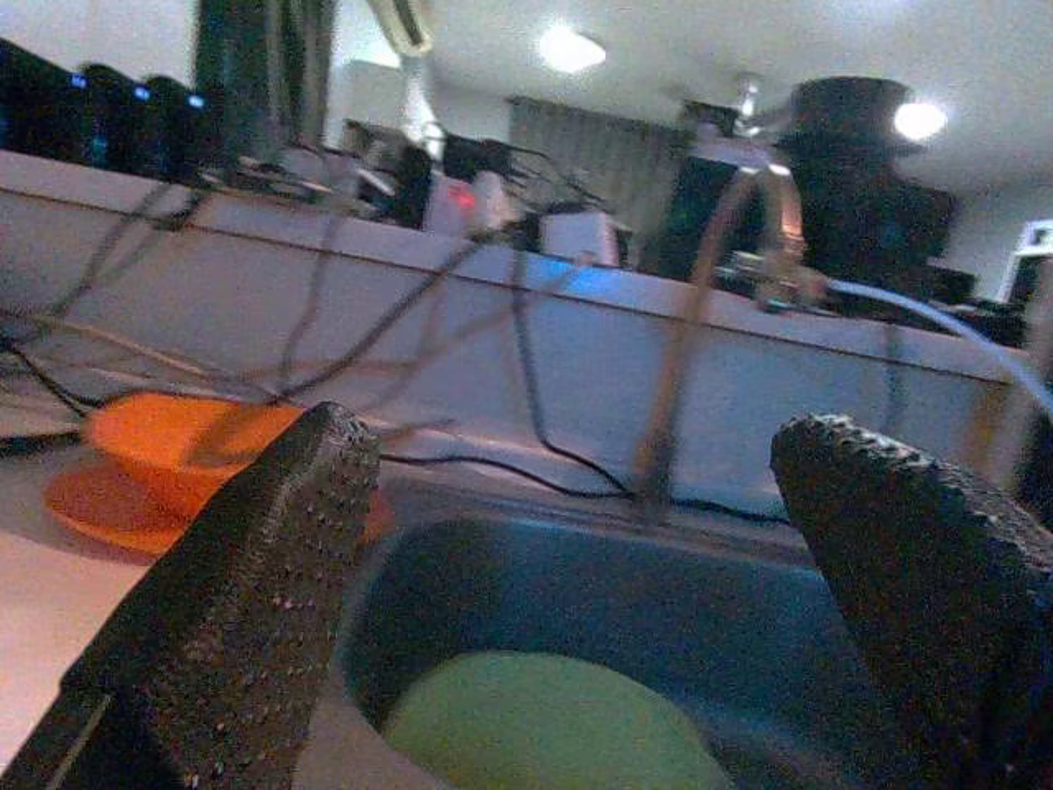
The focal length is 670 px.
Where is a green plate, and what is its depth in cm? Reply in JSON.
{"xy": [553, 724], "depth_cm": 45.9}
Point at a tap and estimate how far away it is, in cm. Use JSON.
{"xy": [782, 214], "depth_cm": 45.1}
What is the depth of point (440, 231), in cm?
68.1
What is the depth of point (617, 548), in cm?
61.3
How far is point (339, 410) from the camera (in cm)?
9.6
